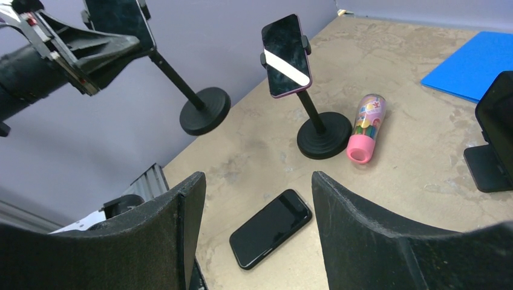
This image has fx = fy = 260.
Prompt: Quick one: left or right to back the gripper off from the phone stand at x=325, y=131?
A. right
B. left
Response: B. left

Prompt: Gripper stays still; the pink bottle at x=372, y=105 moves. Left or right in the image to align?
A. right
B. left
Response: B. left

